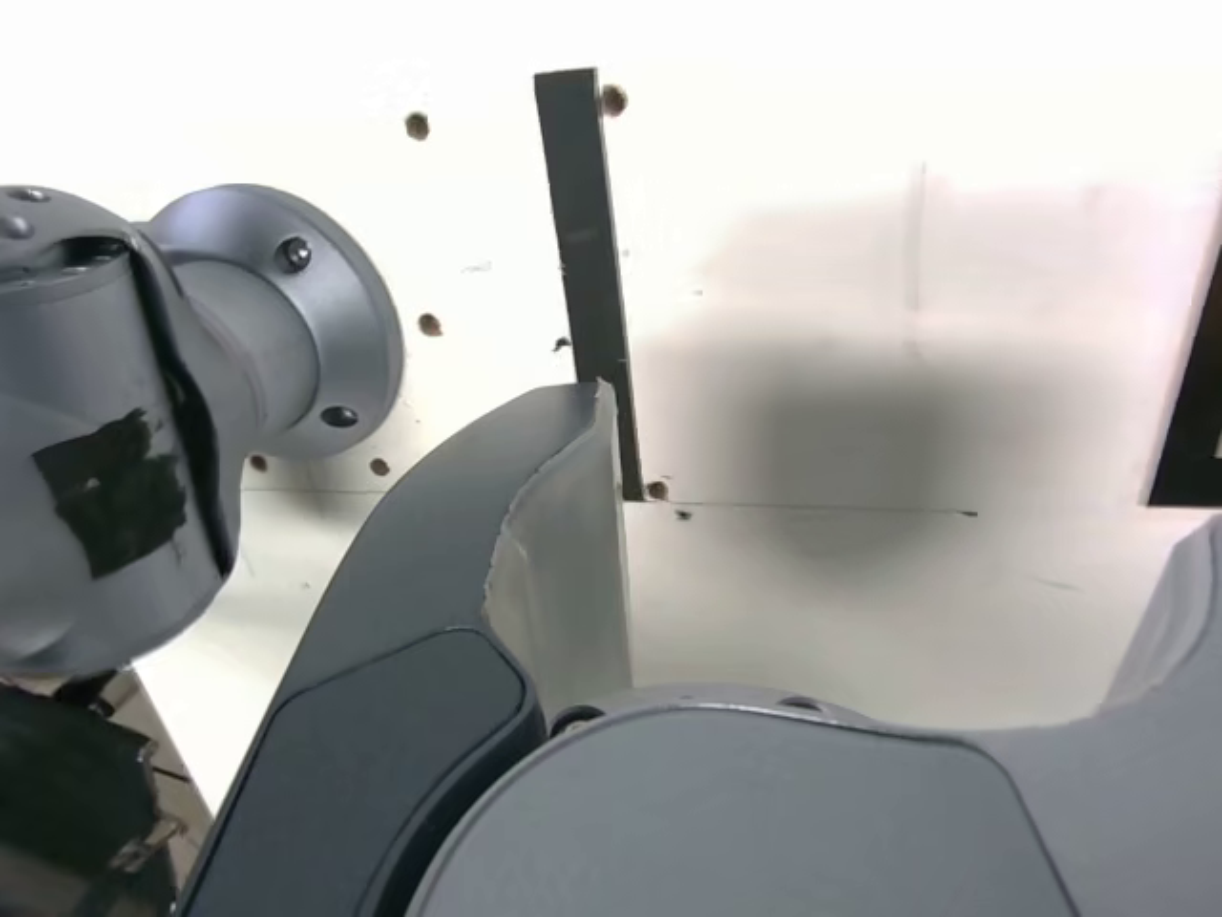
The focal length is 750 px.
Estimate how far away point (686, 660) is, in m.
0.32
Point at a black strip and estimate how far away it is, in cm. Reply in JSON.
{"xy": [566, 96], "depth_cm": 22.3}
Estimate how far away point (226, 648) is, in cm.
38.7
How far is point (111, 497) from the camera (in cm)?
18.5
